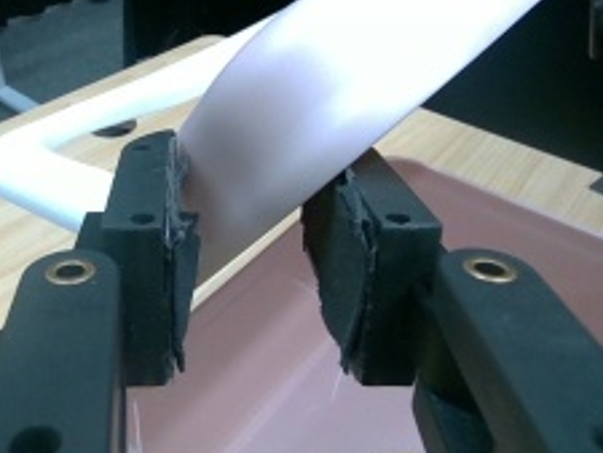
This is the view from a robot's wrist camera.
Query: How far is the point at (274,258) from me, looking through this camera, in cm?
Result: 27.1
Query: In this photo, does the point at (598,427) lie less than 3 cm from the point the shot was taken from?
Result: nope
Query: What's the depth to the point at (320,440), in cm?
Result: 33.1
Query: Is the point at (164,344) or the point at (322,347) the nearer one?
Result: point at (164,344)
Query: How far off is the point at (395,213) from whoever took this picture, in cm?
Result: 8.4
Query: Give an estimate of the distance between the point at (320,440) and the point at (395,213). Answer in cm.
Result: 27.4
